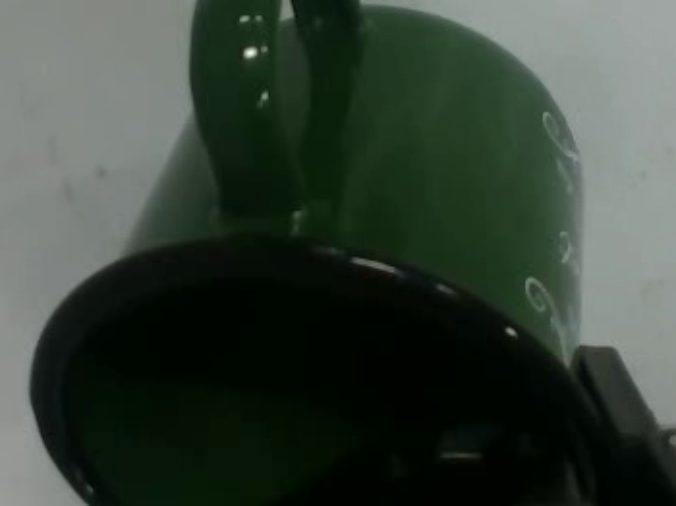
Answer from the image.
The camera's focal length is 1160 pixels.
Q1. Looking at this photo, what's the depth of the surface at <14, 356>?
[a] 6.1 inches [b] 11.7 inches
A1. b

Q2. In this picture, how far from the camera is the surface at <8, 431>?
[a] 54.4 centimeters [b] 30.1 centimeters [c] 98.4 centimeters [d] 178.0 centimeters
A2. b

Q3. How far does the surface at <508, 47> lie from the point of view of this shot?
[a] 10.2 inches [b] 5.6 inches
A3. a

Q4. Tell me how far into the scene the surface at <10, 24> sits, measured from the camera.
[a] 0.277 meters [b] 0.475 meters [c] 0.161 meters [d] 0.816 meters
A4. a

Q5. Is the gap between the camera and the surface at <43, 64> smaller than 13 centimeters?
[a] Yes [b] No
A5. b

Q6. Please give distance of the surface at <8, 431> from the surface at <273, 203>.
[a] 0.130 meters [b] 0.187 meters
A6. b

